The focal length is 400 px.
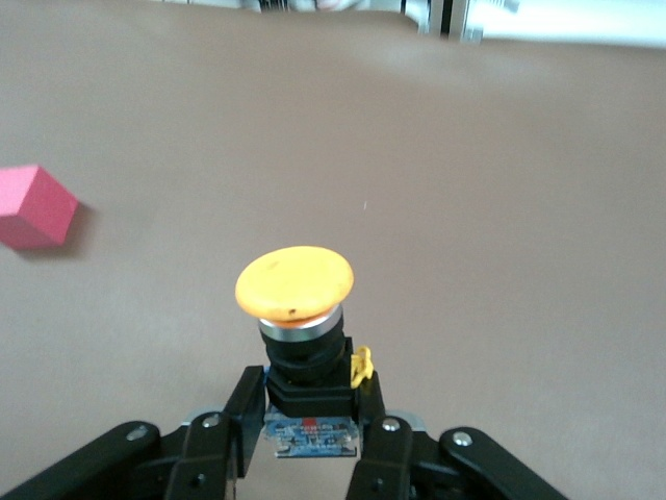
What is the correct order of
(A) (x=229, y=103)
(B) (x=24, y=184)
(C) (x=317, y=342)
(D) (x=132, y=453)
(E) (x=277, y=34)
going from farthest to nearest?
(E) (x=277, y=34)
(A) (x=229, y=103)
(B) (x=24, y=184)
(C) (x=317, y=342)
(D) (x=132, y=453)

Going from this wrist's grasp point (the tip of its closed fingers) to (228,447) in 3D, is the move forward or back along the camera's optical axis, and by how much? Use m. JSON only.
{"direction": "back", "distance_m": 0.059}

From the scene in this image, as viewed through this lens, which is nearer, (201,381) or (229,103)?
(201,381)

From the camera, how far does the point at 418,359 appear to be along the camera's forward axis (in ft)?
1.031

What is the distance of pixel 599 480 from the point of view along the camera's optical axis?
262mm

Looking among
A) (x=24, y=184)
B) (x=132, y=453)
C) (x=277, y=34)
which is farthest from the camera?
(x=277, y=34)

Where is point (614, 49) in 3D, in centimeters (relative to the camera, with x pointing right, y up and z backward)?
(31.1, 22.9, -44.8)

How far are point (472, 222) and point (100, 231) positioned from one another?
37.5 cm

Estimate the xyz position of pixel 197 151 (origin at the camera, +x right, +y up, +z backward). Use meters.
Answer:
(-0.159, 0.118, -0.460)

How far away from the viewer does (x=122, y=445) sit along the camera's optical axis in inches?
4.06

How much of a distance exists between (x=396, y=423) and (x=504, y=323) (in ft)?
0.769

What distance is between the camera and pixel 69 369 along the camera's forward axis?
0.349 metres

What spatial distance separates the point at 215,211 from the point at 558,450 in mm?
356

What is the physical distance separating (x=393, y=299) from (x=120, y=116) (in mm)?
424

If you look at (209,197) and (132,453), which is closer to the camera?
(132,453)

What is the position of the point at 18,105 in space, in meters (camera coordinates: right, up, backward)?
(-0.436, 0.204, -0.549)

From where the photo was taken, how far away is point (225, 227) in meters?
0.402

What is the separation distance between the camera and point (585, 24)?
47.9cm

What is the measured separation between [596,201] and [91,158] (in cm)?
54.5

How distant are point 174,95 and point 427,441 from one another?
0.530 m

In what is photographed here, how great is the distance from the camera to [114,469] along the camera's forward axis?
96 millimetres

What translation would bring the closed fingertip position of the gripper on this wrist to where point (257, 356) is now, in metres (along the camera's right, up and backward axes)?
(-0.055, -0.022, -0.168)

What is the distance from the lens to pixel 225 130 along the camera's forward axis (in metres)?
0.470

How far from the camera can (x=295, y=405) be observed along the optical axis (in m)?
0.141

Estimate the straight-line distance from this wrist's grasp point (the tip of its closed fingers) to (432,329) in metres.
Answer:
0.183

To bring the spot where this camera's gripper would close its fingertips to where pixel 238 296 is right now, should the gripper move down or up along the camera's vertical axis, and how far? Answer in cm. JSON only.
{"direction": "up", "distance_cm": 4.9}

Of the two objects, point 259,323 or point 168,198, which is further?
point 168,198
